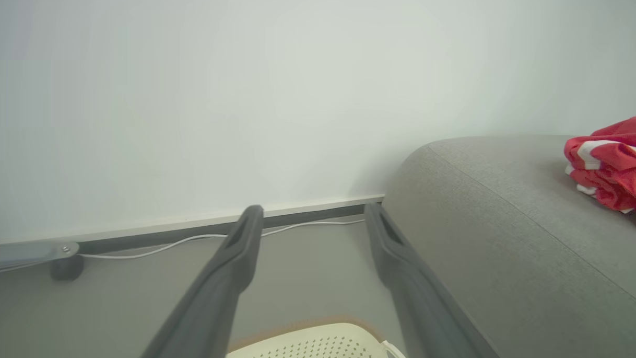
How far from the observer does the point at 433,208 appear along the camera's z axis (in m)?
0.55

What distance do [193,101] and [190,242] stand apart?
0.39 meters

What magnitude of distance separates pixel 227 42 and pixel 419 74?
1.507 feet

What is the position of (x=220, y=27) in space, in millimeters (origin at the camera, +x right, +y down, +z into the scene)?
(-172, -268, 457)

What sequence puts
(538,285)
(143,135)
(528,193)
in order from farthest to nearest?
(143,135) > (528,193) > (538,285)

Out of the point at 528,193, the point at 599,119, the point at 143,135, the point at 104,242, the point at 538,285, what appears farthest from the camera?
the point at 599,119

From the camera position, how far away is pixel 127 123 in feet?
1.61

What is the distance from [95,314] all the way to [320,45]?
729 millimetres

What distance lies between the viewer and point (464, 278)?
1.577 ft

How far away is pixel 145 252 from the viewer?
0.64 metres

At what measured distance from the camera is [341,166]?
2.450 feet

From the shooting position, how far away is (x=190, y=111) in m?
0.52

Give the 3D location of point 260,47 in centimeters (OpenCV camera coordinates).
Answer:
(-10.9, -25.2, 49.9)

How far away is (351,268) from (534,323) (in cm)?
40.9

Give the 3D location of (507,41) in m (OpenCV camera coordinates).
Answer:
(0.509, -0.372, 0.676)

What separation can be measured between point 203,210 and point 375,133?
1.668ft

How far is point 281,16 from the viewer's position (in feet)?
1.58

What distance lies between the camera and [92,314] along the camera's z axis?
49.5 cm

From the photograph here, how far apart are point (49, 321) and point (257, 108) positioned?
0.61m

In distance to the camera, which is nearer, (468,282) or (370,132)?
(468,282)

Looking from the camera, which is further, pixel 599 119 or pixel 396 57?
pixel 599 119

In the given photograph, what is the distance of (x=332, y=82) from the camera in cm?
58.9
